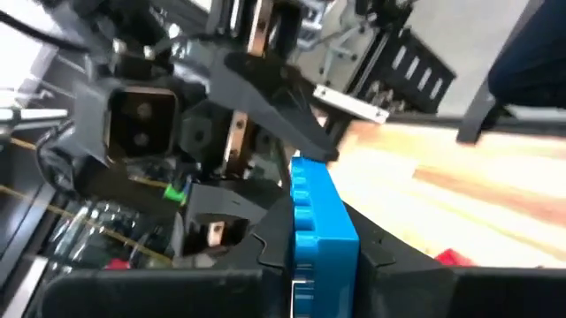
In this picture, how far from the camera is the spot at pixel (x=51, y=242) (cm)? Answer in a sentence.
In this image, the depth of the spot at pixel (x=51, y=242) is roughly 416.0 centimeters.
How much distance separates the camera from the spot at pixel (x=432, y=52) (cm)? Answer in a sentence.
From the viewpoint of this photo, the spot at pixel (x=432, y=52) is 67.7 centimeters away.
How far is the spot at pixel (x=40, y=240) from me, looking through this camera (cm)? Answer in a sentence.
From the viewpoint of this photo, the spot at pixel (x=40, y=240) is 411.3 centimeters away.
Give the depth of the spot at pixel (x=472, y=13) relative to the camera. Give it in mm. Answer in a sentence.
The distance between the lens and the spot at pixel (x=472, y=13) is 1837 millimeters.
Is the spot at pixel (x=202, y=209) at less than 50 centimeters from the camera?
yes
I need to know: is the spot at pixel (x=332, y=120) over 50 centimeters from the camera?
yes
